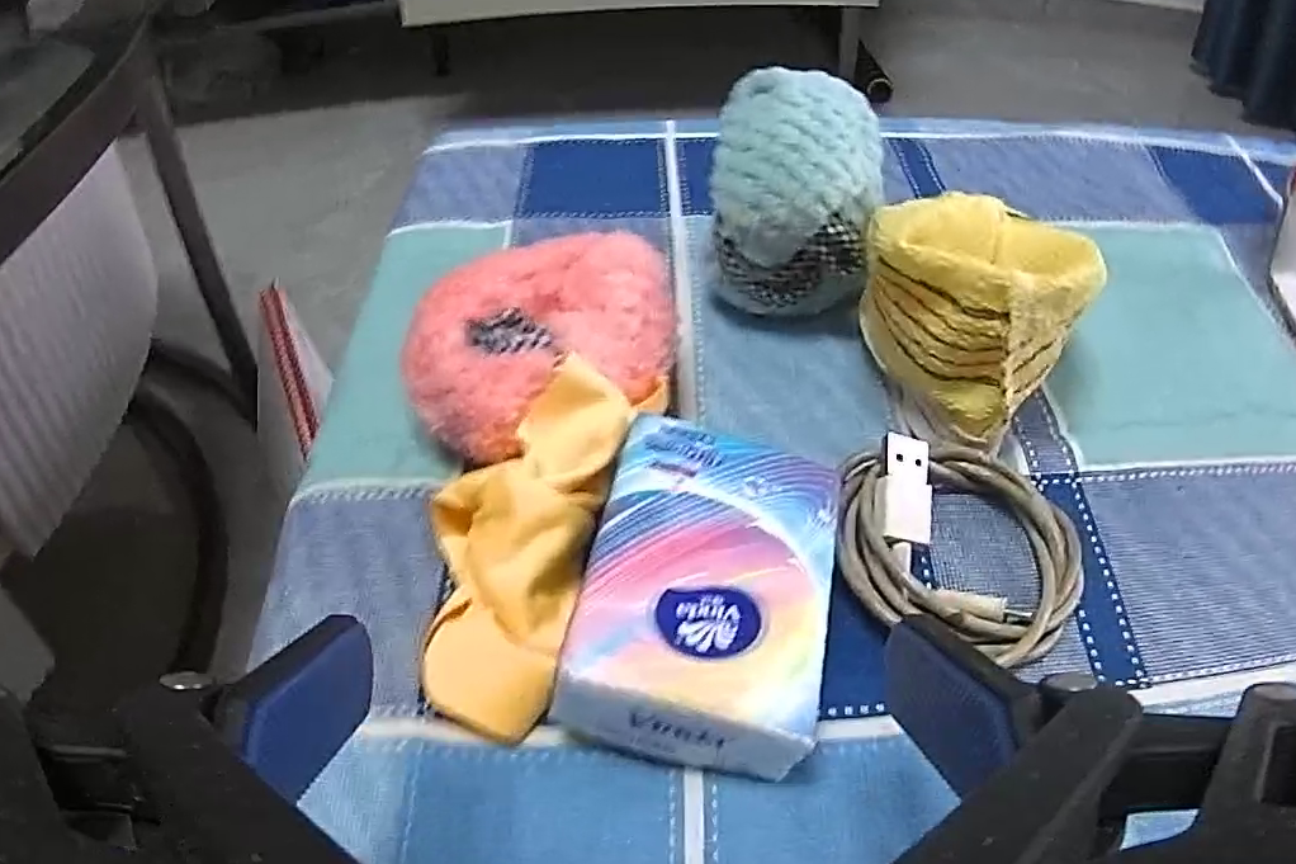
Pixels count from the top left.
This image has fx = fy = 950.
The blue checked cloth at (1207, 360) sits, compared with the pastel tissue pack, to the right in the photo.
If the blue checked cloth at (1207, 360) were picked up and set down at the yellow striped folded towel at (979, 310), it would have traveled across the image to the left.
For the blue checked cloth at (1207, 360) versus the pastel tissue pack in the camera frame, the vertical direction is up.
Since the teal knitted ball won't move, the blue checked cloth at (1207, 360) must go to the left in the image to meet it.
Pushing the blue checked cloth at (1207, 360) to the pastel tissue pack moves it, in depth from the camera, closer
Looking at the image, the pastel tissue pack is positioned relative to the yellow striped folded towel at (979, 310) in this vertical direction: down.
